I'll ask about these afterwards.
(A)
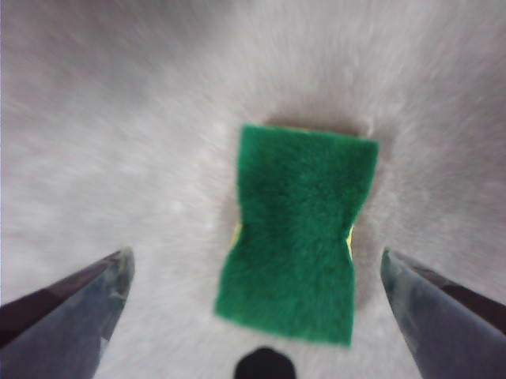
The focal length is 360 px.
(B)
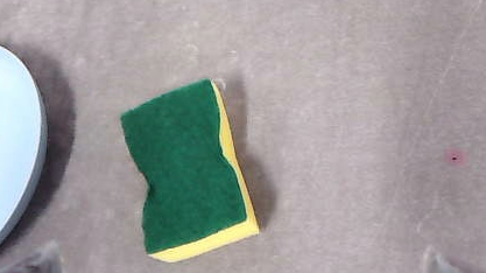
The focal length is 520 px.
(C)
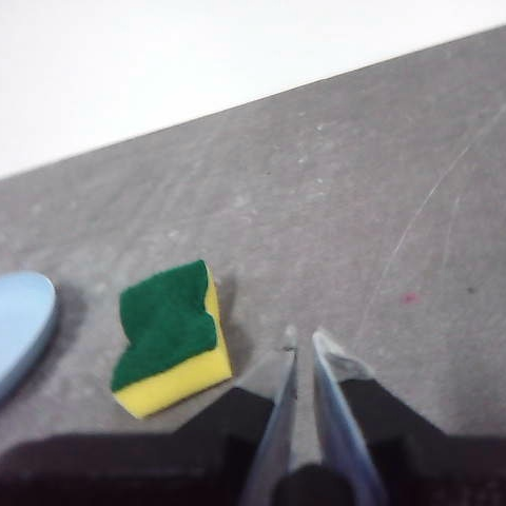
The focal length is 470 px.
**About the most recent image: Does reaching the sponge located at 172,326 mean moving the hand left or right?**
For the sponge located at 172,326, it's left.

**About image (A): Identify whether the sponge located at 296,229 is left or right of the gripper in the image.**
Should be right.

